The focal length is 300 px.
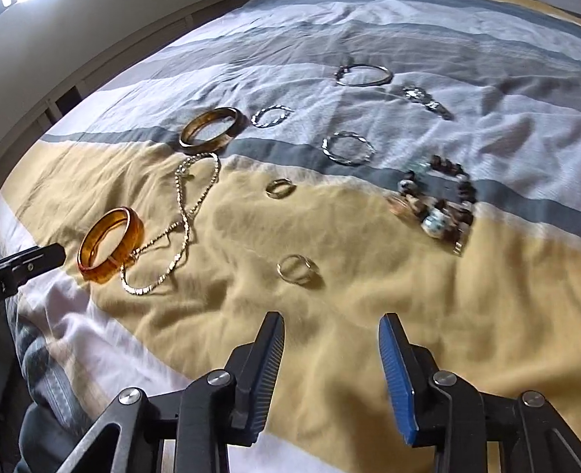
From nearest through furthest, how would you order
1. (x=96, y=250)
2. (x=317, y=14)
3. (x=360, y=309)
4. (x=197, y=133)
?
(x=360, y=309)
(x=96, y=250)
(x=197, y=133)
(x=317, y=14)

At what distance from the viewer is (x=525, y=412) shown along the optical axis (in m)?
0.04

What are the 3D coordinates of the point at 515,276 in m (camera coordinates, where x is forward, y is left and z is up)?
(0.137, -0.126, -0.022)

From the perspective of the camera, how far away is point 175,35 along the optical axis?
4.438ft

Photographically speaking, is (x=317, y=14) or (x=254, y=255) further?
(x=317, y=14)

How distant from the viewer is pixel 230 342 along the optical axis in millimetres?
155

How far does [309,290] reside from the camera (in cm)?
16.5

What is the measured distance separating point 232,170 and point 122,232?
0.11 metres

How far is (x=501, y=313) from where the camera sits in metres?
0.13

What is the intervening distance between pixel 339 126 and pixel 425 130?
77mm

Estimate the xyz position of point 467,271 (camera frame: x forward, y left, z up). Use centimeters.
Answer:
(15.0, -9.9, -2.0)

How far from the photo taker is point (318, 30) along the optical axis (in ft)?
1.60

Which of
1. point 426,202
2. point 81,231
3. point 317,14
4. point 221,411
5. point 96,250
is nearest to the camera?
point 221,411

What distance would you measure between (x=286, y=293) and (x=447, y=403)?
110 millimetres

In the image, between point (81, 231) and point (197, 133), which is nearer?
point (81, 231)

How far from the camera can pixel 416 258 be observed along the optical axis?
0.17m

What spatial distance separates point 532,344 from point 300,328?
0.405 feet

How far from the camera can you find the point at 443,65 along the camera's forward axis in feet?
1.01

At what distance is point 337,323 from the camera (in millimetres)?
142

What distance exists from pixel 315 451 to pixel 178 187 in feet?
0.74

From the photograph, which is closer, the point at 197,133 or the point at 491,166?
the point at 491,166

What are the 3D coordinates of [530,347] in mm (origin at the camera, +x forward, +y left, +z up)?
(112, -120, -57)

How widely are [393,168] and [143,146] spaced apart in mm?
279
